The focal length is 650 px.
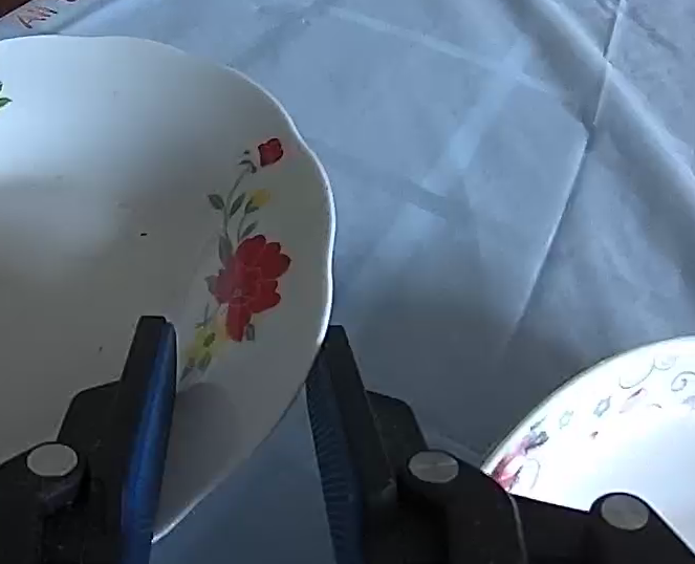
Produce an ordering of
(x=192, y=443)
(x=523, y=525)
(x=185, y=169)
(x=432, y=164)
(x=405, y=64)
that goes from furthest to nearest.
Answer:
(x=405, y=64) → (x=432, y=164) → (x=185, y=169) → (x=192, y=443) → (x=523, y=525)

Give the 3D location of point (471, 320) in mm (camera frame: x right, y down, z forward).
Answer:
(39, 13, 201)

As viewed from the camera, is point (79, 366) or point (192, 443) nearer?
point (192, 443)

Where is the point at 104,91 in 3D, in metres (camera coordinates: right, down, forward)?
(-0.069, -0.054, 0.169)

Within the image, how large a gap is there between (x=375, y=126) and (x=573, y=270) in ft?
0.323

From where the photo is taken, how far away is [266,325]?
0.124 meters

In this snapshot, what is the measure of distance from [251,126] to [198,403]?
7.2 cm

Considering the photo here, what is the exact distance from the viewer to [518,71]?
0.294 metres

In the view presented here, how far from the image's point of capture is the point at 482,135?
0.259 metres

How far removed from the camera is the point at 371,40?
299mm

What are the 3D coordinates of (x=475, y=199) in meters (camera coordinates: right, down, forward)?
(0.048, -0.029, 0.235)

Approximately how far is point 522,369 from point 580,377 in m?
0.049

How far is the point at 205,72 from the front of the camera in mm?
163

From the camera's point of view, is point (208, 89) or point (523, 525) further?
point (208, 89)

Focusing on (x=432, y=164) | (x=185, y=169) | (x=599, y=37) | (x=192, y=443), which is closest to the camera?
(x=192, y=443)

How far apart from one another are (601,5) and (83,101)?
12.87 inches

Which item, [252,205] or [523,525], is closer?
[523,525]

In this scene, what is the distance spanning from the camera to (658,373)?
152 mm

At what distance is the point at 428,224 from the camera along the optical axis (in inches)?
8.81

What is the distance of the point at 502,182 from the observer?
242 mm

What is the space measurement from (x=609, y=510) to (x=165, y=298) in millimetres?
110

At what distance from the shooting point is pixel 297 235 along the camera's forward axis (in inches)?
5.22

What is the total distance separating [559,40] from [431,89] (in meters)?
0.099
